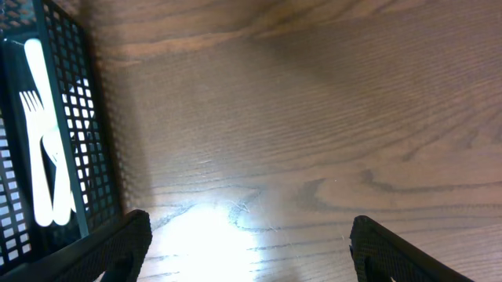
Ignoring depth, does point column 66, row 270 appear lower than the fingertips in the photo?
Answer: Yes.
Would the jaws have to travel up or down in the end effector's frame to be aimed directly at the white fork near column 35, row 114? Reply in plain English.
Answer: For pointing at the white fork near column 35, row 114, the required vertical shift in gripper coordinates is down.
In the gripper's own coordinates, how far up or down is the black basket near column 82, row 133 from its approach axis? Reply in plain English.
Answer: The gripper's vertical error to the black basket near column 82, row 133, expressed in its own frame, is 2.9 centimeters down.
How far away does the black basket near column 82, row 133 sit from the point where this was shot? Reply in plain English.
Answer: It's 25.5 centimeters away.
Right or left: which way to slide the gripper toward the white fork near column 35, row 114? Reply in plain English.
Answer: Left!
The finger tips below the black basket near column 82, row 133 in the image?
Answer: Yes.
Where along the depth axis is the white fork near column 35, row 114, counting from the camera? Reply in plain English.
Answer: The camera is 29.2 centimeters from the white fork near column 35, row 114.
